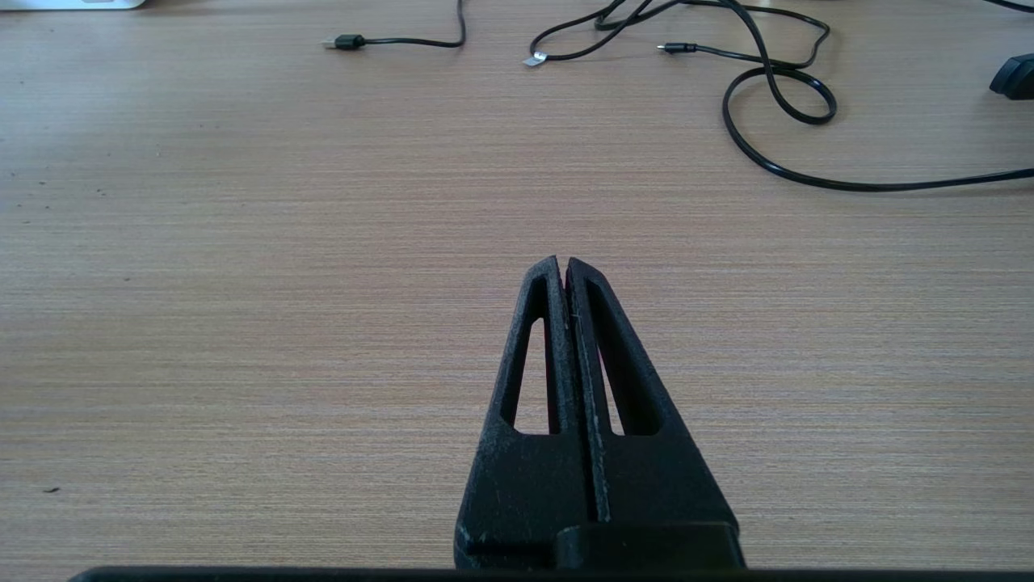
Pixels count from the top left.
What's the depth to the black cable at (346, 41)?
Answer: 38.8 cm from the camera.
